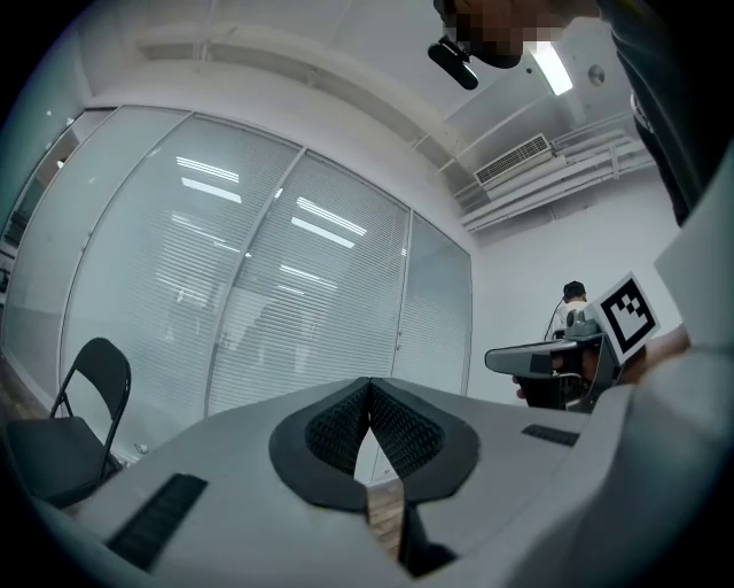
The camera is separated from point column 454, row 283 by 1.8 m.
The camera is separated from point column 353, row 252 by 1.2 m.
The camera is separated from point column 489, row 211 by 1.9 m.
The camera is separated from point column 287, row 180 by 1.0 m.
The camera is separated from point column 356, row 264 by 1.2 m.
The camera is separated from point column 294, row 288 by 1.0 m.
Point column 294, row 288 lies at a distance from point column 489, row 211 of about 2.5 m.
